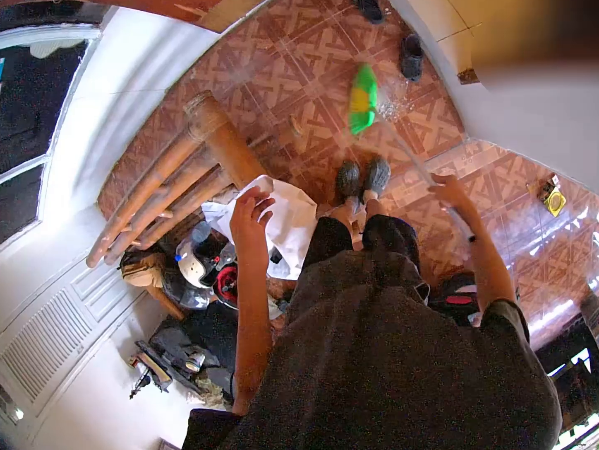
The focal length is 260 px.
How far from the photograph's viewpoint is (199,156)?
0.891 metres

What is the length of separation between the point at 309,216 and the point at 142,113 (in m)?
1.321

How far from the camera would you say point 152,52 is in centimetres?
80.1

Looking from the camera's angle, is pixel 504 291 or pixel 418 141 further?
pixel 418 141

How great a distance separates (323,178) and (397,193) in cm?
40.5

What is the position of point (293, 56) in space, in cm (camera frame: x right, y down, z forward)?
(-5.1, -83.6, 106.8)

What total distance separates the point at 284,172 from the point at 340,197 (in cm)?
32.9

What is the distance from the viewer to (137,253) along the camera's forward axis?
4.535 ft

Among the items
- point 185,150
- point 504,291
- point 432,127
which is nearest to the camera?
point 504,291

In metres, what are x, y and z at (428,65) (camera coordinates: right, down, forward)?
(0.607, -0.771, 0.932)

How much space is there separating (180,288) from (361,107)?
147.2 cm

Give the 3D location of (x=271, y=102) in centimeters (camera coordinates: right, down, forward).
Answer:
(-15.6, -62.4, 119.3)

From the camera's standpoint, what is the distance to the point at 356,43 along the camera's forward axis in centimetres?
96.8

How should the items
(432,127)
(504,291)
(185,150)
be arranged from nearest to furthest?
(504,291) < (185,150) < (432,127)

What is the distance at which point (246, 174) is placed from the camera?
2.486 feet

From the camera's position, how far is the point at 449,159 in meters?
1.131

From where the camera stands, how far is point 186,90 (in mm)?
1237

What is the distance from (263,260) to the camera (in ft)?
1.478

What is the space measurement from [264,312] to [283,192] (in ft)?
1.515

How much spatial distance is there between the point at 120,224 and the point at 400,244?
1201 millimetres

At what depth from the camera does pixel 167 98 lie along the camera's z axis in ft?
4.253
